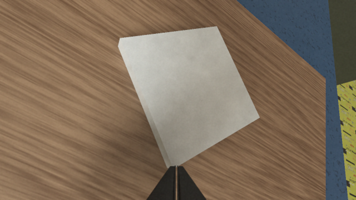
is the tile seen at 187,90 more distant from the lens than the point at 324,22
No
Tell me which of the point at 219,89 and the point at 142,58 sits nearer to the lens.
The point at 142,58 is closer.
I'm trying to figure out if the point at 314,149 or the point at 194,102 is closer to the camera. Which?
Pretty sure it's the point at 194,102.
what is distance of the point at 95,124 to the camera
I'd estimate 0.103 meters.
Need depth of the point at 226,82 from the camera.
Close to 0.145 meters.
I'm wondering how far the tile seen at 187,90 is from the point at 324,22.
Somewhere around 0.320 meters.
